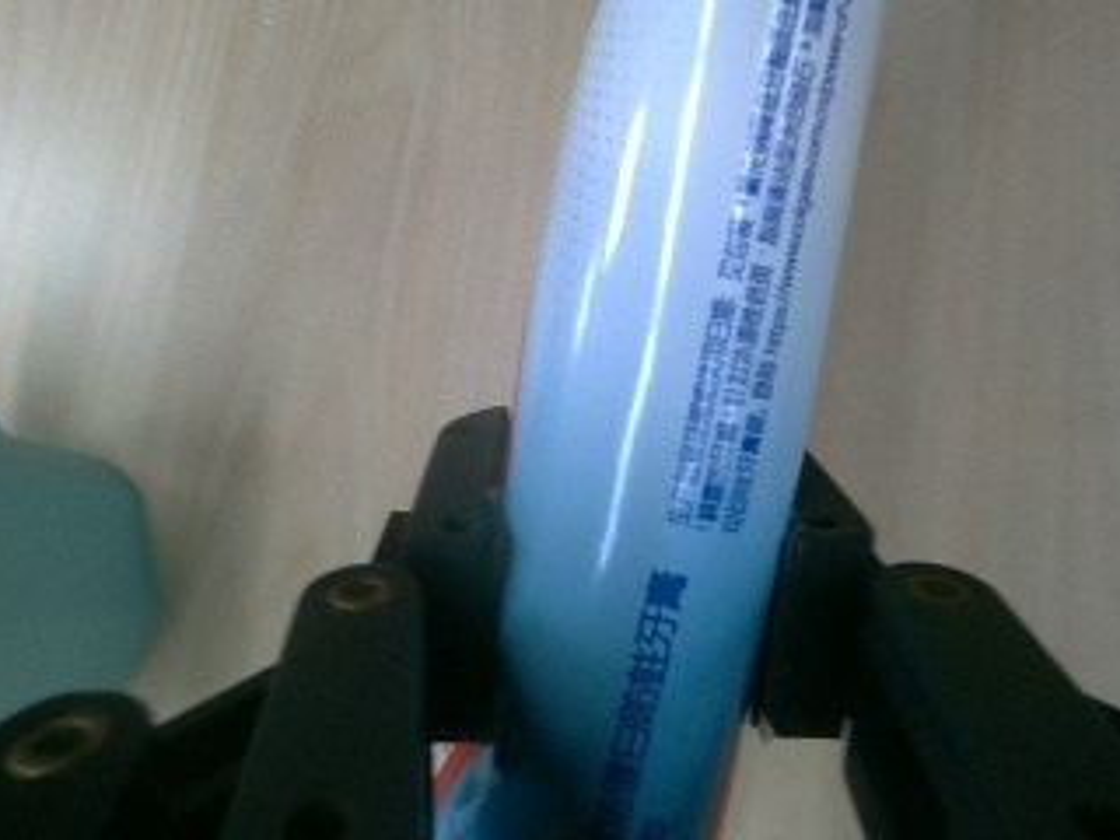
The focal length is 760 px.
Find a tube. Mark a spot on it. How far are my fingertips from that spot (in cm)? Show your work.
Where the fingertips would meet: pixel (601, 470), depth ≈ 11.4 cm
Tube: pixel (677, 323), depth ≈ 7.0 cm
Forward = object depth - fingertip depth = 7.0 - 11.4 = -4.4 cm
Right of the fingertips ≈ 0.3 cm
Down from the fingertips ≈ -1.6 cm
Straight-line distance = sqrt(forward^2 + right^2 + down^2) = sqrt((-4.4)^2 + 0.3^2 + (-1.6)^2) = 4.7 cm
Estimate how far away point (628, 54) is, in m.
0.072
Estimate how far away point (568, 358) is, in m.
0.075
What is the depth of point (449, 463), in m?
0.091
